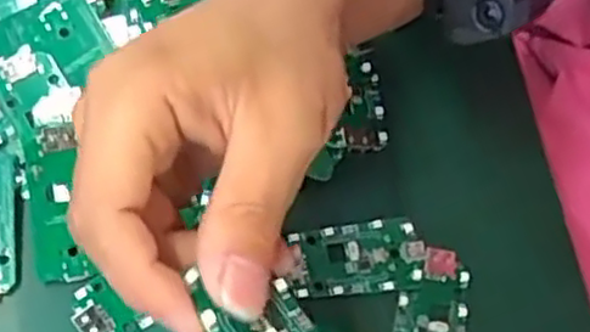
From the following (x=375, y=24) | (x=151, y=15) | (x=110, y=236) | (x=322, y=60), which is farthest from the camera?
(x=151, y=15)

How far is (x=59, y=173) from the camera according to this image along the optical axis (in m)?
0.32

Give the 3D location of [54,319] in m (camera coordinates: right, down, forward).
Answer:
(-0.100, 0.063, 0.316)

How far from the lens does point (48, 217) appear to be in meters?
0.32

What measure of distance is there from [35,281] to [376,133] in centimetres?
15.9

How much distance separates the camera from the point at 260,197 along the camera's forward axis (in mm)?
222

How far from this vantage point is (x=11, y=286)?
315mm

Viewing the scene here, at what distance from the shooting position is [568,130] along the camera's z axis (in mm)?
442

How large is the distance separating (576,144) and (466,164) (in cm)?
10.0

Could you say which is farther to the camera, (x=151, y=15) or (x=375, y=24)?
(x=151, y=15)

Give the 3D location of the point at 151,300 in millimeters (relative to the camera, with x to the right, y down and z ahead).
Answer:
(-38, 36, 205)

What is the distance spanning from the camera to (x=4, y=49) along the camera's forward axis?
34.2cm

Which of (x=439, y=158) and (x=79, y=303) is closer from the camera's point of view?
(x=79, y=303)

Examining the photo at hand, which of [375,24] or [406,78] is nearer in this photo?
[375,24]

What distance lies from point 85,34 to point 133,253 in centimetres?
15.9

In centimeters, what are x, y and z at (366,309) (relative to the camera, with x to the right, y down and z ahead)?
(3.1, 6.2, 33.8)

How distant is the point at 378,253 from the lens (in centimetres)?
34.6

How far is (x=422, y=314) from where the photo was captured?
0.34 m

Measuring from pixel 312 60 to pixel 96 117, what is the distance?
0.221ft

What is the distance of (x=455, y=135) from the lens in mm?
370

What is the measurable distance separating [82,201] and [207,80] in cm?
4.9

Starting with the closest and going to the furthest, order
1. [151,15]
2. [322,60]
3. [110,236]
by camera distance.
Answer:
[110,236] → [322,60] → [151,15]

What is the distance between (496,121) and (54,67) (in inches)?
7.88
